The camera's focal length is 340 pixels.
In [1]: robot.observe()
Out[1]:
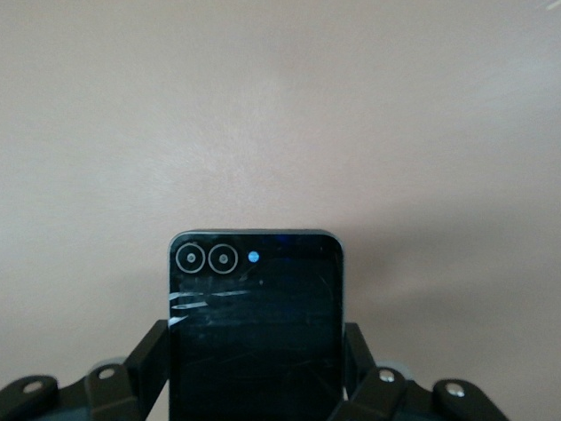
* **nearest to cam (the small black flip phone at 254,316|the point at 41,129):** The small black flip phone at 254,316
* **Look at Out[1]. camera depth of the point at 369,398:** 9.7 cm
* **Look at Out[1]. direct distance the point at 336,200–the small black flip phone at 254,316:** 12.2 cm
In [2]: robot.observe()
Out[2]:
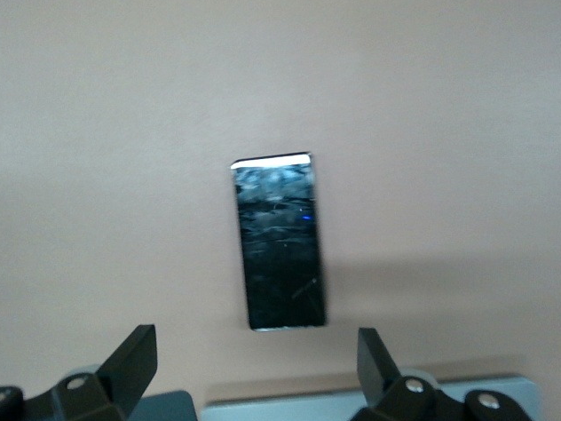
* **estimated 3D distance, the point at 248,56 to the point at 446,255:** 25.6 cm
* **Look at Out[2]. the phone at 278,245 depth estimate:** 31.0 cm
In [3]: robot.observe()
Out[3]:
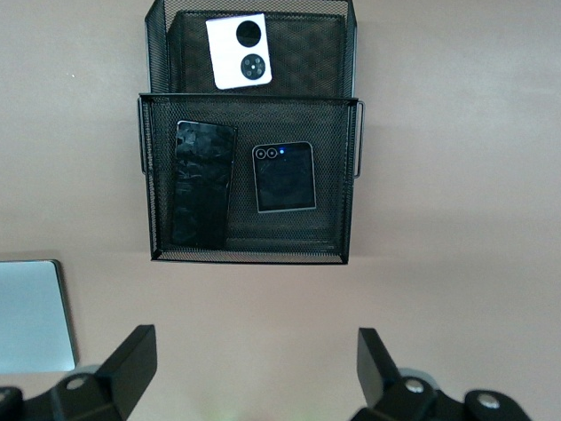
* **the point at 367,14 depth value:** 50.4 cm
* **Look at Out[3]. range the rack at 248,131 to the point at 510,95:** 42.0 cm
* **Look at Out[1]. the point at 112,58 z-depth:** 24.5 cm
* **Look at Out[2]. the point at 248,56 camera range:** 31.6 cm
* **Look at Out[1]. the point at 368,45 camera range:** 23.9 cm
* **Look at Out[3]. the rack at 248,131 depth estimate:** 41.4 cm
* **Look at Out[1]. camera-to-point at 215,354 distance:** 14.4 cm
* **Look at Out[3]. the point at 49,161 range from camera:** 55.0 cm
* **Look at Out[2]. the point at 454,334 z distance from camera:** 30.8 cm
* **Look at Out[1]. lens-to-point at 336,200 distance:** 24.2 cm
